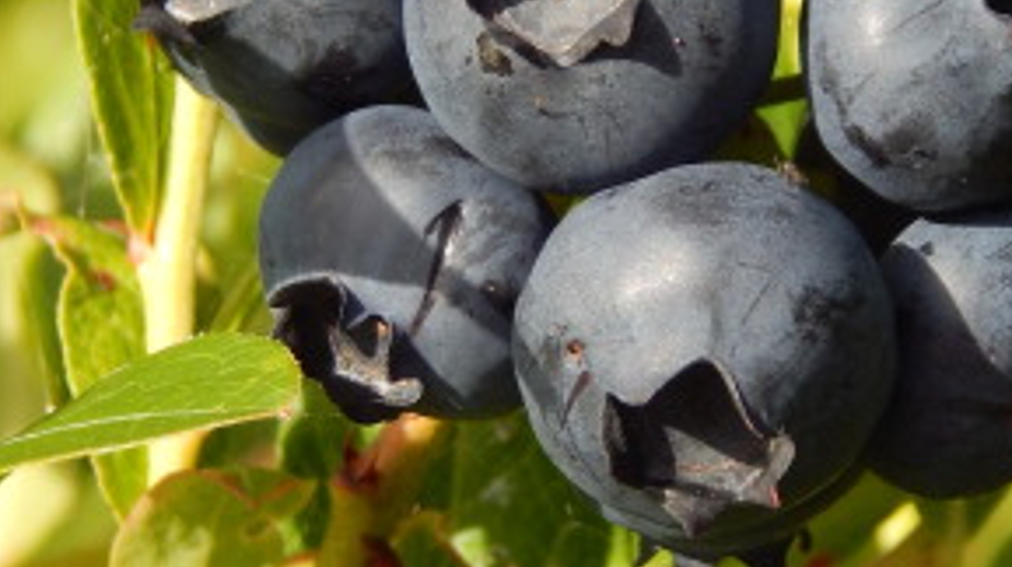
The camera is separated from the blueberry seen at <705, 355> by 0.14 metres.
